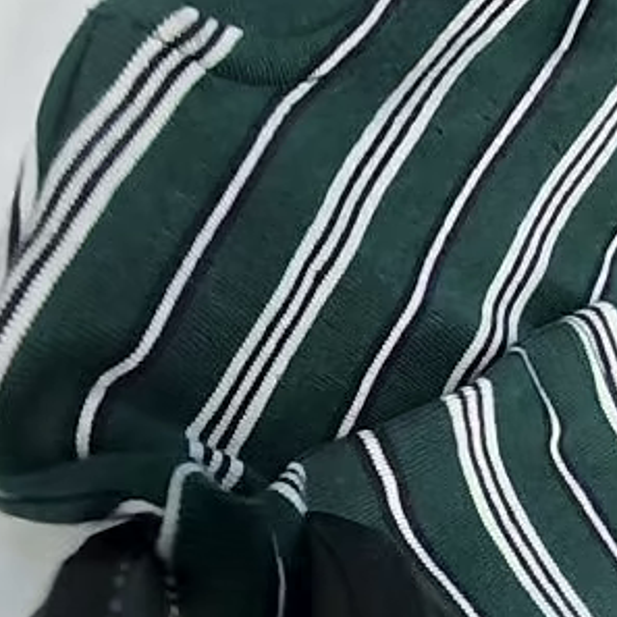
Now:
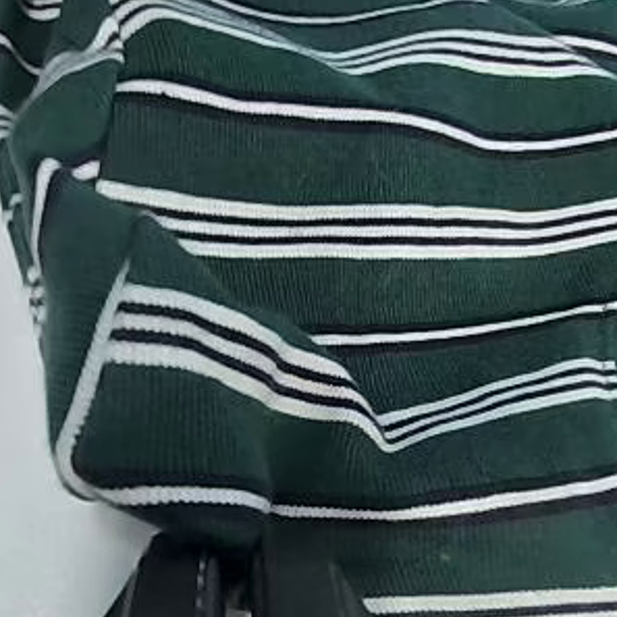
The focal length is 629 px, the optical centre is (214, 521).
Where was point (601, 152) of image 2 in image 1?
out of view
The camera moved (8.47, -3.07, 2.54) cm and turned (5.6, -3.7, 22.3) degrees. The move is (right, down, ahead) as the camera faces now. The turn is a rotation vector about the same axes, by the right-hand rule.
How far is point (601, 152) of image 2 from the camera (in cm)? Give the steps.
Same point in image 1: out of view, so can't triangulate
Depth ≈ 14.1 cm
